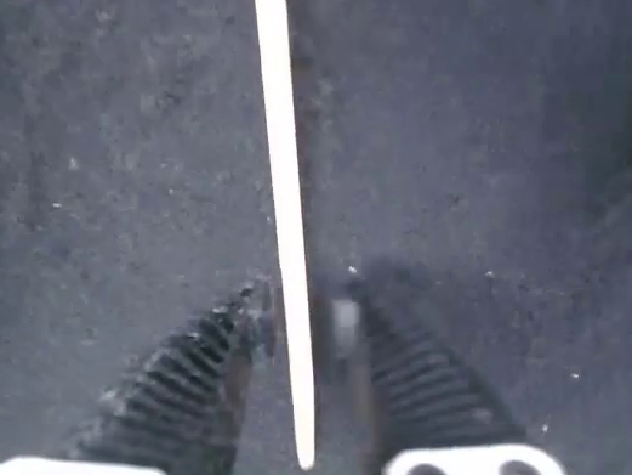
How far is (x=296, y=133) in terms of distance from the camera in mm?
127

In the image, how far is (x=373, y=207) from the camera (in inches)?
5.32

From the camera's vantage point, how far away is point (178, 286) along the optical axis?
140 mm

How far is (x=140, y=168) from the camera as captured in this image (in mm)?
127

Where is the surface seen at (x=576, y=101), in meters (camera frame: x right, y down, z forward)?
(0.060, -0.031, 0.128)

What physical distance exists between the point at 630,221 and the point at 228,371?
107mm

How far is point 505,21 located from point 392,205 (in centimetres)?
4.8

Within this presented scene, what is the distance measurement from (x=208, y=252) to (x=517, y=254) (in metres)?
0.078

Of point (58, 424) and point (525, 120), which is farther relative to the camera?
point (58, 424)

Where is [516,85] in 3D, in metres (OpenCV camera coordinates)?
(0.046, -0.035, 0.126)

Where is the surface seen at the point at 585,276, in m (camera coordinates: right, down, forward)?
(0.070, 0.010, 0.146)

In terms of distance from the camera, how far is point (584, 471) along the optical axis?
0.172 m

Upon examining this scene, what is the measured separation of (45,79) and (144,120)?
0.022m

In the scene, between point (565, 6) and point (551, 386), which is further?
point (551, 386)

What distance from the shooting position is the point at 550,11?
0.120 metres

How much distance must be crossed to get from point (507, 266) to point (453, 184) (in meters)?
0.028

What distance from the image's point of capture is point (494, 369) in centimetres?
15.6

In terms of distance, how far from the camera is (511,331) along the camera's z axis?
151mm

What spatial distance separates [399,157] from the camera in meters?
0.131

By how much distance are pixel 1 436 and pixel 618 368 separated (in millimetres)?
174
